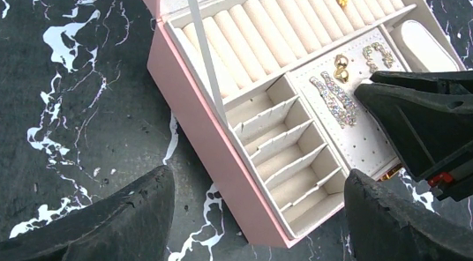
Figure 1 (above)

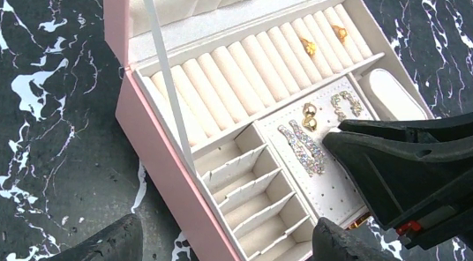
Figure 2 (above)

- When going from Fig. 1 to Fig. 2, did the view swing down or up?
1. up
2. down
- 1
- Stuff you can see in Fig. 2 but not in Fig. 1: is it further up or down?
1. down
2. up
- 2
